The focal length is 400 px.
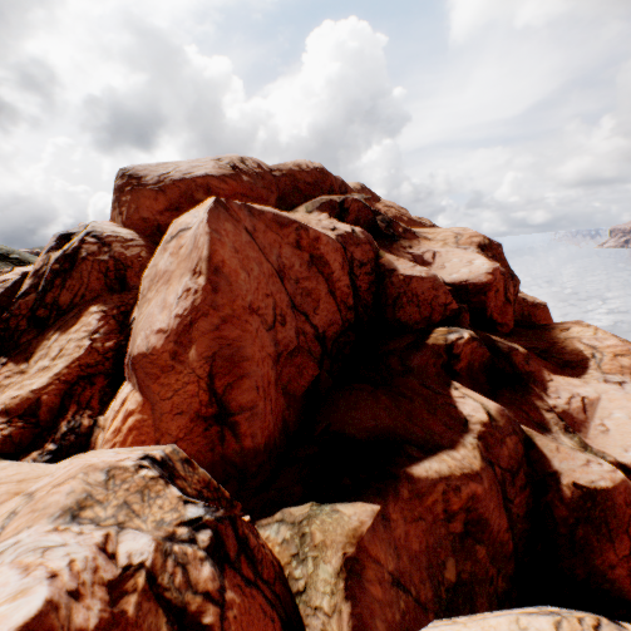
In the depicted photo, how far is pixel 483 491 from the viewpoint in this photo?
14.8m

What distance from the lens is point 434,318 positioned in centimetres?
2736

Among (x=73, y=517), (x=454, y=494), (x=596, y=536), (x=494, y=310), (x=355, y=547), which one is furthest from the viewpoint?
(x=494, y=310)

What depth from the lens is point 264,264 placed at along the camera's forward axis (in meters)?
20.2

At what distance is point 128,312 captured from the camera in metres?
25.1

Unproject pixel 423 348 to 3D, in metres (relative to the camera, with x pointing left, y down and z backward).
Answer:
(-6.51, 1.98, -23.93)

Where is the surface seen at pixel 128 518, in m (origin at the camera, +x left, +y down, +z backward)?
(3.85, 4.19, -8.20)

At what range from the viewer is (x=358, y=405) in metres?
19.0

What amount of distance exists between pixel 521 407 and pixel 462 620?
638 inches

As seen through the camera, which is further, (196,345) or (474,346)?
(474,346)

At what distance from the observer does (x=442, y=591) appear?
12.6 m

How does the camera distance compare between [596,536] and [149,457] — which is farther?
[596,536]

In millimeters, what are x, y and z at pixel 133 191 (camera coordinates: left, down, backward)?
(13425, -9150, -30459)

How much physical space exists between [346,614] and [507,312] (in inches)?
1150

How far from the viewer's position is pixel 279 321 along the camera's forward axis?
20398 mm

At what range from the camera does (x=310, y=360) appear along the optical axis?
2130 cm

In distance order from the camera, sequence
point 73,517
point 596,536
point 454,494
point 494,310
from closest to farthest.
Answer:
point 73,517 < point 454,494 < point 596,536 < point 494,310

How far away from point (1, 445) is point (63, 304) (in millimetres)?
9503

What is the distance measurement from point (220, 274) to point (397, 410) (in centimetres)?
1032

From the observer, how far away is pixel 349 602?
29.6 ft

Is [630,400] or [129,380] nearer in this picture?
[129,380]

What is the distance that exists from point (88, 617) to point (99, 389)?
19.2 m

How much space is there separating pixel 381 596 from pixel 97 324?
21.4 m
